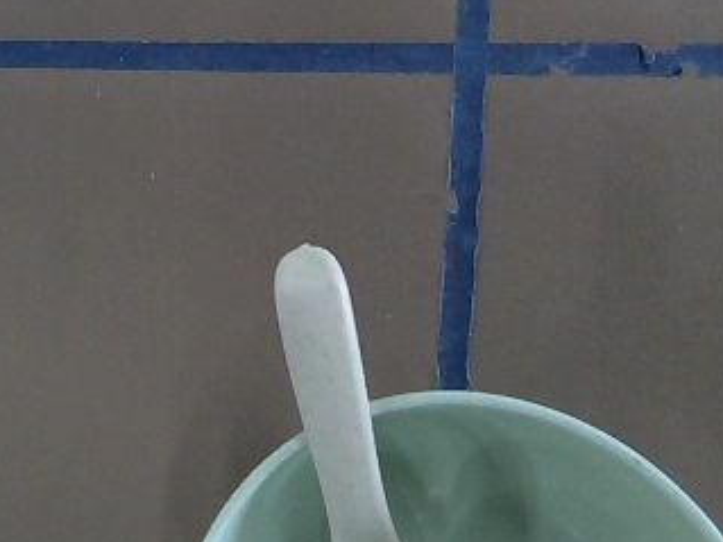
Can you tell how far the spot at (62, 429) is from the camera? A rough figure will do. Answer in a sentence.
The spot at (62, 429) appears at a camera distance of 13 inches.

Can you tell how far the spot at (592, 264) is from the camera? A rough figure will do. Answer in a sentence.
The spot at (592, 264) appears at a camera distance of 12 inches.

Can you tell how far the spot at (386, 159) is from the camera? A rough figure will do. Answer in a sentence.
The spot at (386, 159) appears at a camera distance of 13 inches.

